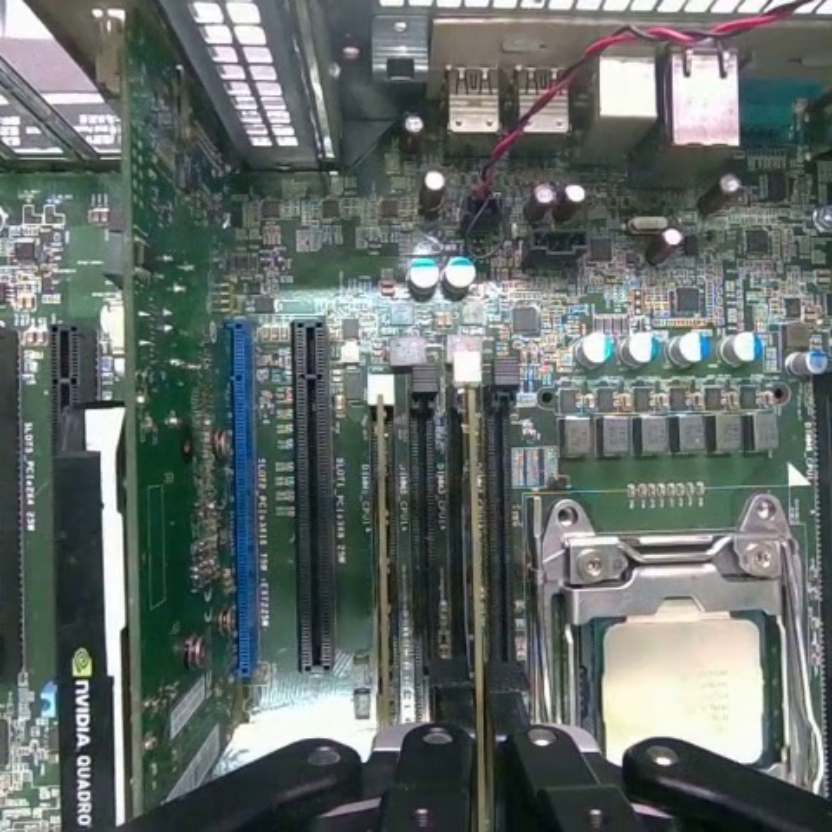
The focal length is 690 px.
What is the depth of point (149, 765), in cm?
11.5
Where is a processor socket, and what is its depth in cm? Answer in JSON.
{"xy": [680, 666], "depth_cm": 18.1}
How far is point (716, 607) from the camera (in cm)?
18.2
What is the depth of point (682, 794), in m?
0.100
